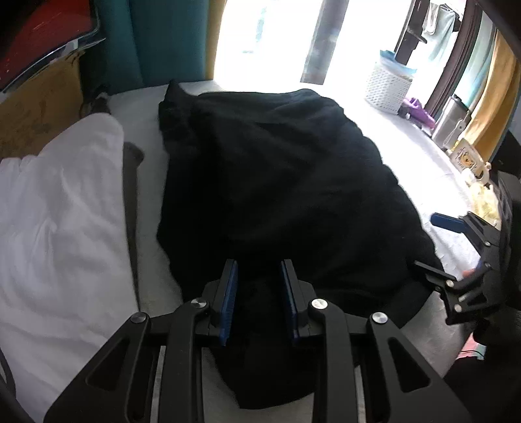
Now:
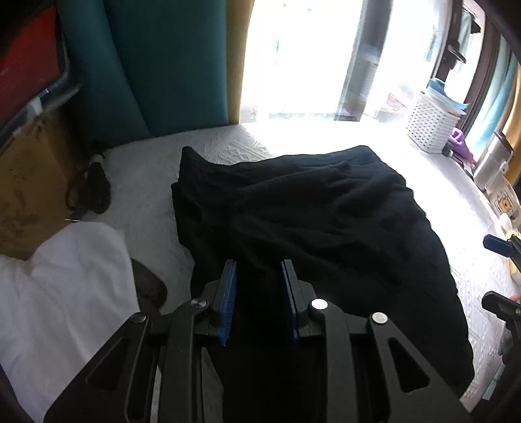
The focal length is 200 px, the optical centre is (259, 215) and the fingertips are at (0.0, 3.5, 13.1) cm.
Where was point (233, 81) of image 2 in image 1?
[211, 42]
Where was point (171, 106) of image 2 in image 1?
[162, 63]
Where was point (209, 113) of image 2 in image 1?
[190, 69]
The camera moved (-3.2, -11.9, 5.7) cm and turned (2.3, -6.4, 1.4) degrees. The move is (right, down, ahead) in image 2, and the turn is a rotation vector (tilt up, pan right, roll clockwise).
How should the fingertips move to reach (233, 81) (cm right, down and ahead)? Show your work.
Same point in image 1: (211, 42)
Lens distortion: too large to triangulate
Estimated depth ≈ 24.2 cm
Right of the camera ≈ -3.7 cm
Down from the camera ≈ -19.5 cm
From the fingertips = (right, down, depth) - fingertips = (-3.7, -19.5, 24.2) - (0.0, 3.5, 13.1) = (-3.7, -23.0, 11.1) cm
Between the fingers? no
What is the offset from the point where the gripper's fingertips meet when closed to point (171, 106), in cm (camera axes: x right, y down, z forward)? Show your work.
Same point in image 1: (162, 63)
Lens distortion: too large to triangulate
Estimated depth ≈ 24.8 cm
Right of the camera ≈ -13.3 cm
Down from the camera ≈ -16.4 cm
From the fingertips = (right, down, depth) - fingertips = (-13.3, -16.4, 24.8) - (0.0, 3.5, 13.1) = (-13.3, -19.9, 11.7) cm
Between the fingers? no
